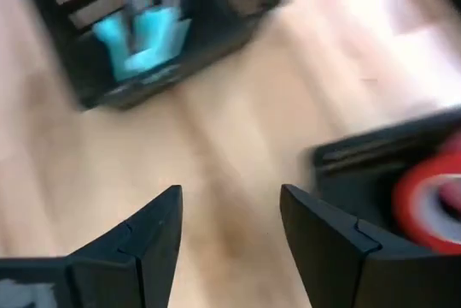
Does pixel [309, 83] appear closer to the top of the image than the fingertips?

yes

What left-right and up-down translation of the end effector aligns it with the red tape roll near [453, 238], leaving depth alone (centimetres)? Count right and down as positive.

(13.4, 5.0)

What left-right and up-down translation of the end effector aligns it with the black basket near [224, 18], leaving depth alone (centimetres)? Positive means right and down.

(-0.1, -7.9)

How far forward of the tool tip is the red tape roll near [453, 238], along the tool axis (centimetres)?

4.1

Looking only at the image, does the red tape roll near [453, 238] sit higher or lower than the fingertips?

lower

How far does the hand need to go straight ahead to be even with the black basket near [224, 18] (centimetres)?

16.6

